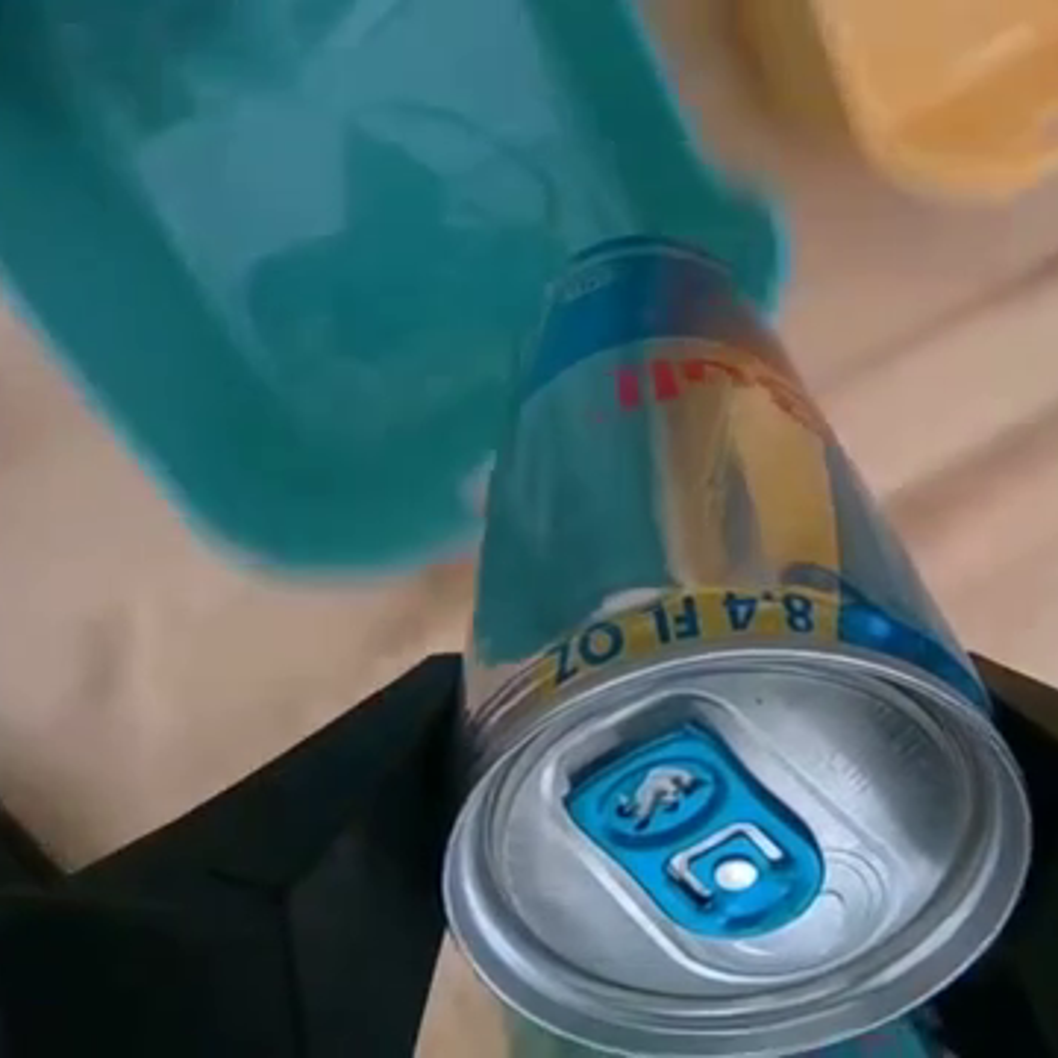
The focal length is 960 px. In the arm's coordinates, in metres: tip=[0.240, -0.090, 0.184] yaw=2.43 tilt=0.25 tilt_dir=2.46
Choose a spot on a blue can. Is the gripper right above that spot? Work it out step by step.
Blue can: pixel (700, 636)
Where the gripper would land: (710, 703)
Offset right in the picture ≈ -0.010 m
Offset up in the picture ≈ 0.022 m
Picture right, in the arm's axes = (cos(yaw), sin(yaw)) = (cos(2.43), sin(2.43)) = (-0.757, 0.653)
Picture up, in the arm's axes = (-sin(yaw), cos(yaw)) = (-0.653, -0.757)
Move = offset right × picture right + offset up × picture up = -0.010 × (-0.757, 0.653) + 0.022 × (-0.653, -0.757) = (-0.007, -0.023) m
New position = tip + move = (0.240, -0.090) + (-0.007, -0.023) = (0.233, -0.113) m
Distance to move = √((-0.007)² + (-0.023)²) = 0.024 m
Lined up (within 0.02 m)? 0.024 ≥ 0.02, so no
